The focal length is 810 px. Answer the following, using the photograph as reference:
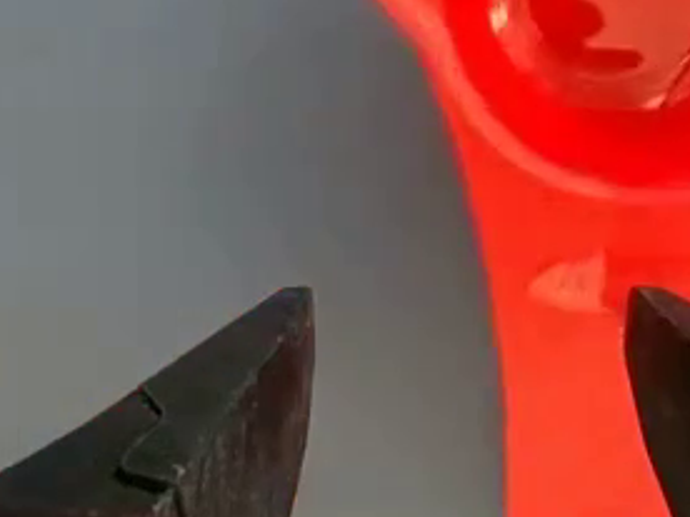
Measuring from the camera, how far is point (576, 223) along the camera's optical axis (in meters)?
0.11

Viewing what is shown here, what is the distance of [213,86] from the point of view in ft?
0.46

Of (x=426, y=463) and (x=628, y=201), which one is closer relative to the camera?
(x=628, y=201)

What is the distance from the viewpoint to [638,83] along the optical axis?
0.12m

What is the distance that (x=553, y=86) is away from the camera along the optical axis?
11.7cm

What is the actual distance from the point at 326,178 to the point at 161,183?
0.03m

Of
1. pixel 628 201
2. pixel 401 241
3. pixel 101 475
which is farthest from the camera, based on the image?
pixel 401 241

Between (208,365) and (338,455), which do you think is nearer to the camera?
(208,365)

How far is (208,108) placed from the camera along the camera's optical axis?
142mm

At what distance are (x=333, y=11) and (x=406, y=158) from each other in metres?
0.03

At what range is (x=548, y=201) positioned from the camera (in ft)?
0.35

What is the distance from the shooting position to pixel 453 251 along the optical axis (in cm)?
14.1

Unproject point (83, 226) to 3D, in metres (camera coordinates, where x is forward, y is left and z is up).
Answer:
(0.151, 0.046, 0.006)

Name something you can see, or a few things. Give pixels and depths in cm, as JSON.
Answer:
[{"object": "red cup", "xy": [643, 48], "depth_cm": 11.6}]

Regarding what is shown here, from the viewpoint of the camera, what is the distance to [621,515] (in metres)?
0.14

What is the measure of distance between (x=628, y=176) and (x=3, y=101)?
0.354 ft

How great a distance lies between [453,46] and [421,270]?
5.0cm

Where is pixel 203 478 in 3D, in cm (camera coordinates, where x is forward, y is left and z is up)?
(6.7, 1.1, -1.7)
